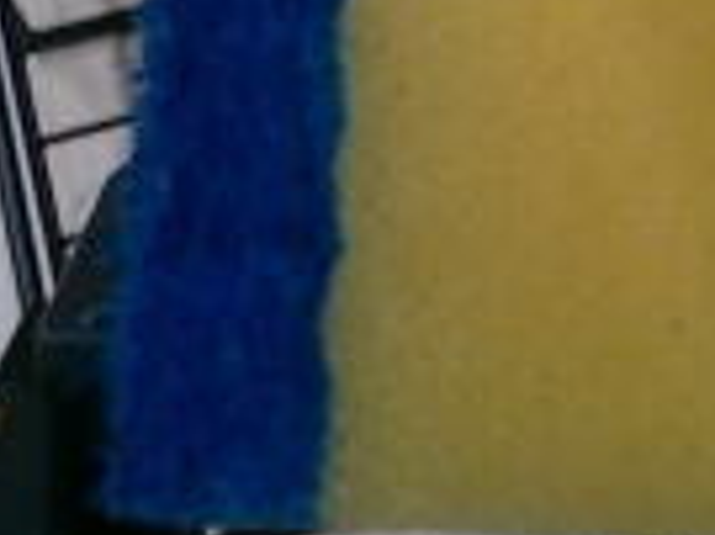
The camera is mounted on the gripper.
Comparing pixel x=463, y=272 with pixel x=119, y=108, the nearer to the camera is pixel x=463, y=272.
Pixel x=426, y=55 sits 2.4 inches from the camera.
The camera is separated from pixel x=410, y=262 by 2.3 inches.
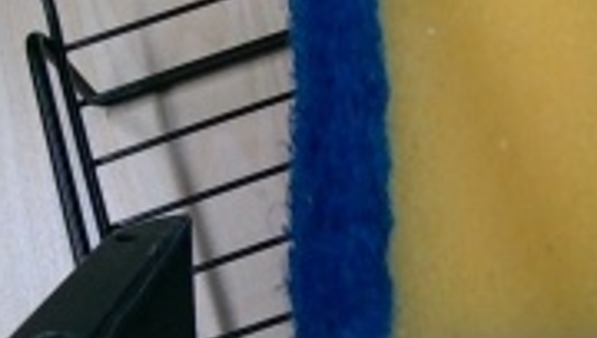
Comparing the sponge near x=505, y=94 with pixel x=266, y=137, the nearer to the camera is the sponge near x=505, y=94.
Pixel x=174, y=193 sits 8.6 inches from the camera.
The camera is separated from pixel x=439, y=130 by 2.5 inches.
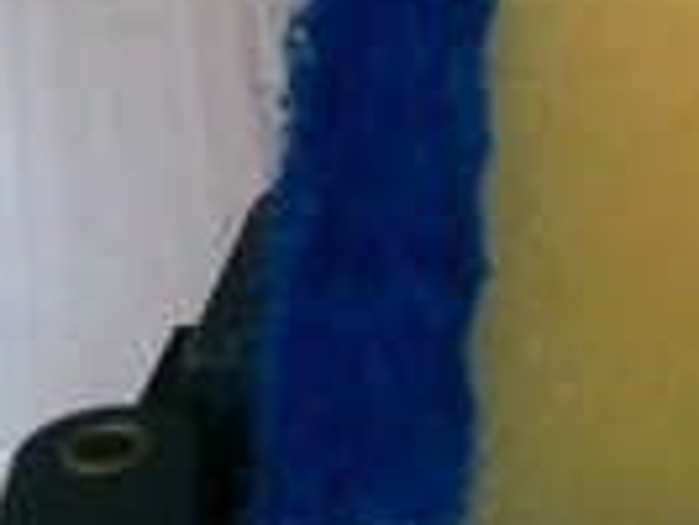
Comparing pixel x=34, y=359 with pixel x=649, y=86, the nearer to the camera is pixel x=649, y=86.
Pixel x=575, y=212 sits 2.3 inches from the camera.
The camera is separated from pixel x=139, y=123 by 9.6 inches.
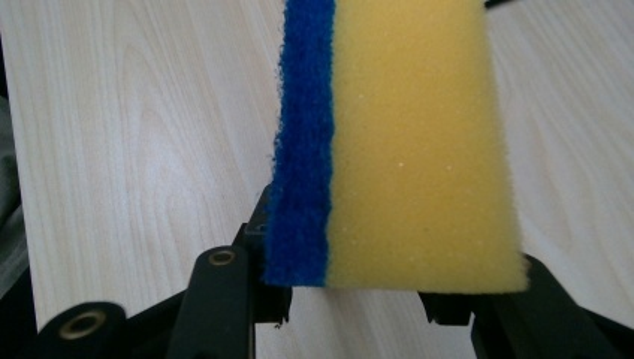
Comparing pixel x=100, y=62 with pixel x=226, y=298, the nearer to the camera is pixel x=226, y=298.
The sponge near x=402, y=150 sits 2.3 inches from the camera.
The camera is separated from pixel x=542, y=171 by 6.4 inches.
